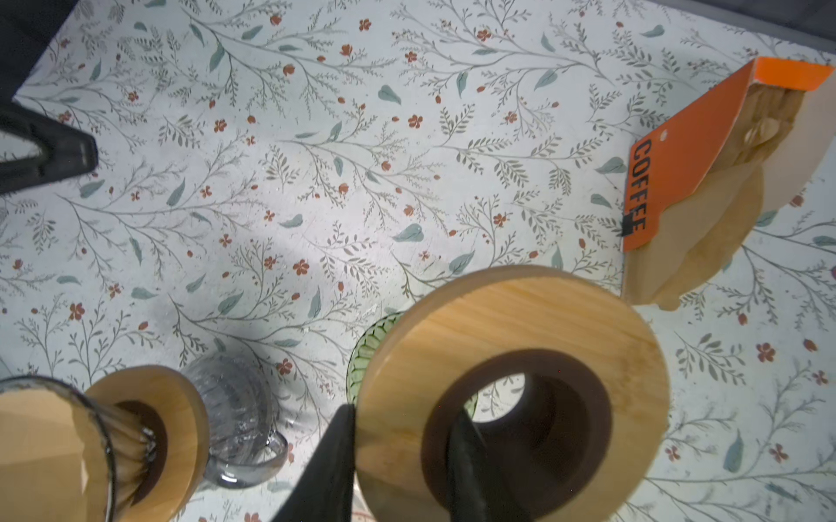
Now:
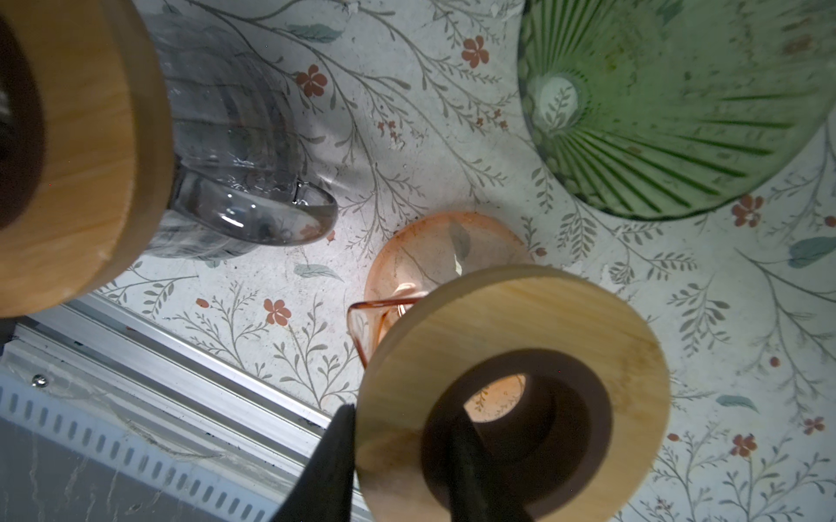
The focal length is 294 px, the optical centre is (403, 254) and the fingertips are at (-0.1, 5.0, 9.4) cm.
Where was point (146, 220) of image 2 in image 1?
[191, 490]
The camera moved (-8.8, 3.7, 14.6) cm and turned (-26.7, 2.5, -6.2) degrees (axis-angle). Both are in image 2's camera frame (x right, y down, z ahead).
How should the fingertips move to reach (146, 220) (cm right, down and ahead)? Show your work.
Match in image 1: (191, 490)
Lens distortion: small, but non-square pixels can throw off triangulation
Estimated depth ≈ 7.6 cm
Right of the camera = (x - centre x) × depth / focal length = (146 - 403) × 7.6 / 294 = -6.6 cm
Down from the camera = (y - centre y) × depth / focal length = (220 - 254) × 7.6 / 294 = -0.9 cm
From the fingertips = (right, down, depth) - fingertips = (-6.6, -0.9, 7.6) - (-0.1, 5.0, 9.4) = (-6.5, -5.9, -1.8) cm
Would the fingertips close on that exact spot? no
